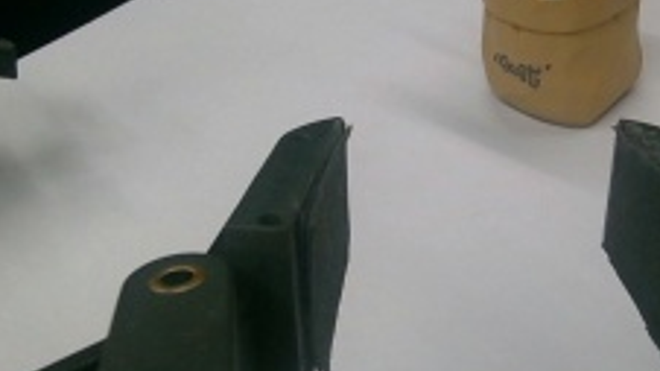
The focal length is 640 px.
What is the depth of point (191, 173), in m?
0.377
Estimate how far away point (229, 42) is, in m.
0.495
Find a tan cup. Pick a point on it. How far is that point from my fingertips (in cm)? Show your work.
Where the fingertips would meet: pixel (475, 183), depth ≈ 11.2 cm
Tan cup: pixel (562, 48), depth ≈ 30.2 cm
Ahead = object depth - fingertip depth = 30.2 - 11.2 = 19.0 cm
Right of the fingertips ≈ 5.6 cm
Down from the fingertips ≈ -5.3 cm
Straight-line distance = sqrt(ahead^2 + right^2 + down^2) = sqrt(19.0^2 + 5.6^2 + (-5.3)^2) = 20.5 cm
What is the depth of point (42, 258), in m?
0.345
